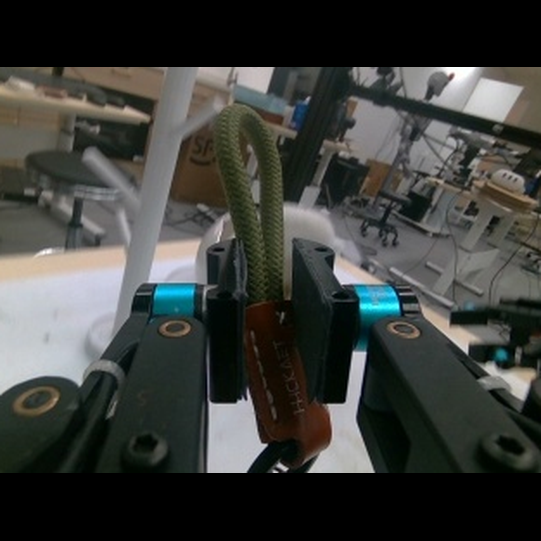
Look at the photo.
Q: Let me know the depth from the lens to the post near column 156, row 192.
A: 25.0 cm
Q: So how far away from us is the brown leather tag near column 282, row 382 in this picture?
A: 9.8 cm
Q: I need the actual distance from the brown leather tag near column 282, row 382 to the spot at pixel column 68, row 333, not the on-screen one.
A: 27.6 cm
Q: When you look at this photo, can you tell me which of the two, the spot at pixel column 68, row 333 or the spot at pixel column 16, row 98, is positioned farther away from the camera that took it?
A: the spot at pixel column 16, row 98
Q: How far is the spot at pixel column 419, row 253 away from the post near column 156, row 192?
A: 383.9 cm
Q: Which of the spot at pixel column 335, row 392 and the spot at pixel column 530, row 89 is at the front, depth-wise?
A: the spot at pixel column 335, row 392
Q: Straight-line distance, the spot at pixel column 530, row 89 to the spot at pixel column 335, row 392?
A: 495.9 cm
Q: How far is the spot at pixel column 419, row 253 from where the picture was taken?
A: 378.1 cm
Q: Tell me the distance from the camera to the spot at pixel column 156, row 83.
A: 231.3 cm
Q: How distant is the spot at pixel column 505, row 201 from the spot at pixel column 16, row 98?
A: 270.2 cm
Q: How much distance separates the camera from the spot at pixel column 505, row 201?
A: 253.7 cm
